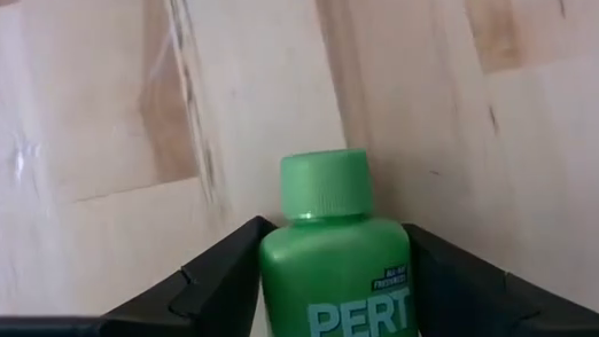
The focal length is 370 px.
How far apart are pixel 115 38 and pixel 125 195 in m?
0.050

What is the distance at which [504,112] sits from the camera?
0.116 m

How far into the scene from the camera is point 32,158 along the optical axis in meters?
0.113

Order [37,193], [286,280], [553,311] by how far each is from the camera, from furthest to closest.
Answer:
[37,193], [286,280], [553,311]

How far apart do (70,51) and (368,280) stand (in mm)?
113

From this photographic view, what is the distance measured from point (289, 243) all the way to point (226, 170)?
0.041 m

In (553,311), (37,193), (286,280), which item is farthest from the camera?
(37,193)

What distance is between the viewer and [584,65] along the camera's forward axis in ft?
0.386

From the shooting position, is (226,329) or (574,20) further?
(574,20)

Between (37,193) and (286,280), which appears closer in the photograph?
(286,280)

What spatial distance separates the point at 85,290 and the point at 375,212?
90mm

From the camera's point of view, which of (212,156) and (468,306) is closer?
(468,306)

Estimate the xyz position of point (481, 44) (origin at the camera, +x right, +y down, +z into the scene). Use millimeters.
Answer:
(56, -39, 117)

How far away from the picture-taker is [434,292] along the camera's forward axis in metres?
0.080

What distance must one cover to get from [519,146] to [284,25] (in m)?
0.082

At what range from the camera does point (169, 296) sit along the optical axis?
0.206 feet

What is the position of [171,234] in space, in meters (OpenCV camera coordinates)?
(-0.039, 0.020, 0.112)

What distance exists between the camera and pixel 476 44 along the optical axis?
0.383 feet

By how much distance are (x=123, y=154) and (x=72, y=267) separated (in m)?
0.037

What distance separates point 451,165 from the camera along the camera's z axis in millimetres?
114

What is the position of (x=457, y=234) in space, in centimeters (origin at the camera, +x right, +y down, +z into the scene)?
(4.8, 2.0, 11.2)

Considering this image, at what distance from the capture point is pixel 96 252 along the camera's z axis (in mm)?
110

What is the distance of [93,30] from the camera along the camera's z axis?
117 millimetres
